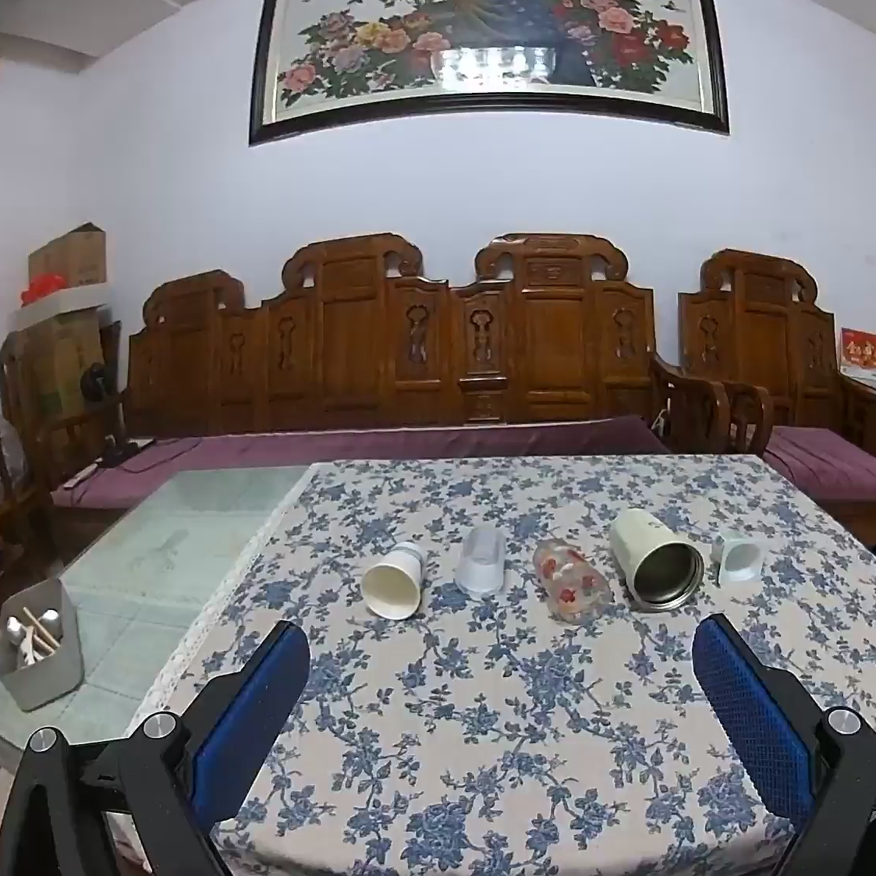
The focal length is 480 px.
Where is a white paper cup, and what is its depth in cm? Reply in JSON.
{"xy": [395, 582], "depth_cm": 52.1}
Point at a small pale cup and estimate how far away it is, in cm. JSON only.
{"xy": [739, 556], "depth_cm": 56.4}
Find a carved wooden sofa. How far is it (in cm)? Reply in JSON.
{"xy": [426, 348], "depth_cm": 157.1}
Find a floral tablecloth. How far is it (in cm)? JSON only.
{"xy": [504, 738], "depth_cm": 37.8}
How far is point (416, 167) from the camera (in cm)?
139.1
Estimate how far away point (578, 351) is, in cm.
157.2
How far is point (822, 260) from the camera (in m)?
1.457
